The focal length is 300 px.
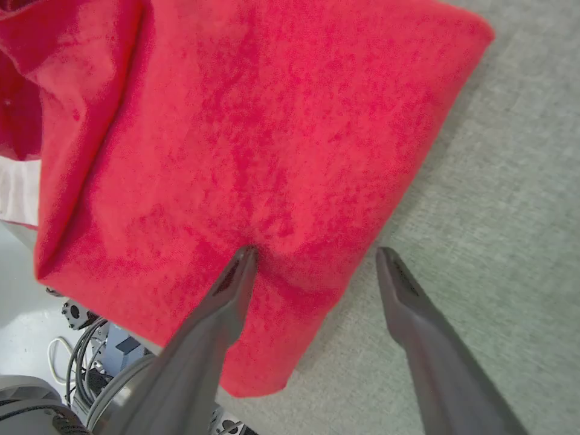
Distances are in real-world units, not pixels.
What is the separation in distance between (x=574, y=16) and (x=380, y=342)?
125 millimetres

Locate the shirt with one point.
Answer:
[270, 121]

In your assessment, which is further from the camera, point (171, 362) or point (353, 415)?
point (353, 415)

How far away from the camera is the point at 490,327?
9.7 cm

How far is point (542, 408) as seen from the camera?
0.095 m

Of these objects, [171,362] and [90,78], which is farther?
[90,78]

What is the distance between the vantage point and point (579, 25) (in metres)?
0.073

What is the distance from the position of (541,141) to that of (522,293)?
0.049m

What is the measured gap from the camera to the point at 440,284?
0.101 m

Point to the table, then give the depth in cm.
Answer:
(566, 211), 8.1 cm

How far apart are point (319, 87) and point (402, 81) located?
0.026 m

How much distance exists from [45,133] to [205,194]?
82 mm

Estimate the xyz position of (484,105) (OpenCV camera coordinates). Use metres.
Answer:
(0.060, -0.035, 0.085)

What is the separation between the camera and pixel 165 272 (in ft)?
0.432

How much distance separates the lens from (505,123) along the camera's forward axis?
0.275ft

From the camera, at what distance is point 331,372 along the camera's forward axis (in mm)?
132

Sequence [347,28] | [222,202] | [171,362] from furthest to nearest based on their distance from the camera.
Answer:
[222,202] → [347,28] → [171,362]

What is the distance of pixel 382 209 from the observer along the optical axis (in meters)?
0.097

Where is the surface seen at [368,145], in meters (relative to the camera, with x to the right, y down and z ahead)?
(0.025, -0.023, 0.094)
